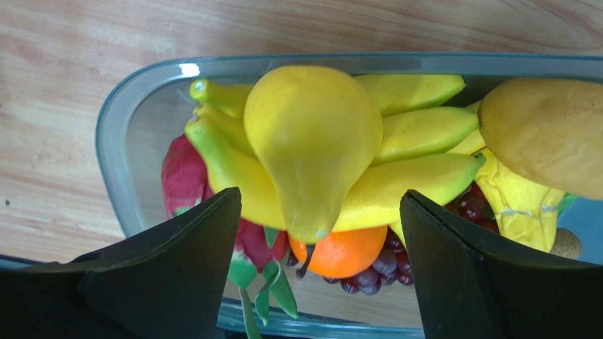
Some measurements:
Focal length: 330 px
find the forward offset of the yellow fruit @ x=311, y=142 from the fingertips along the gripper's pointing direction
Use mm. 15 millimetres
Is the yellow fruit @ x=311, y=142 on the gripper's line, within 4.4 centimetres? yep
